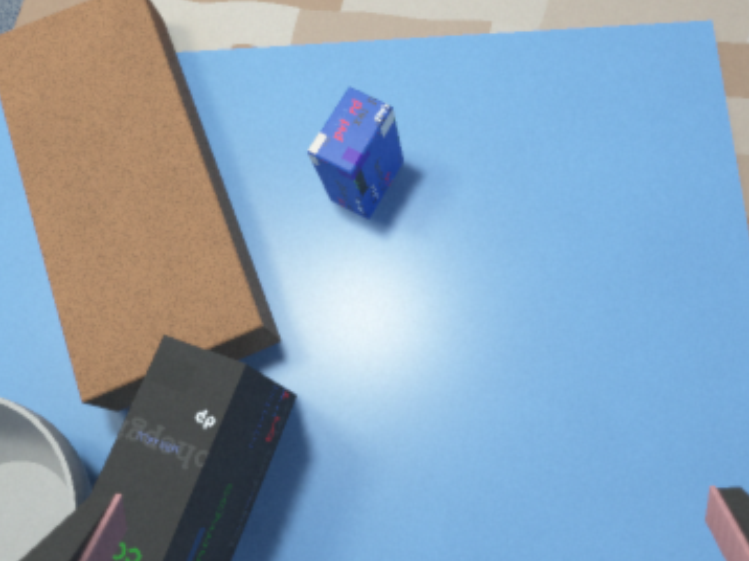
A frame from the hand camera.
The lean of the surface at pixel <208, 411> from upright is 90 deg.
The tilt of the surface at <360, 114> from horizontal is 0 deg.
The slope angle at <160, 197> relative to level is 0 deg.
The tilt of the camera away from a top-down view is 17 deg.
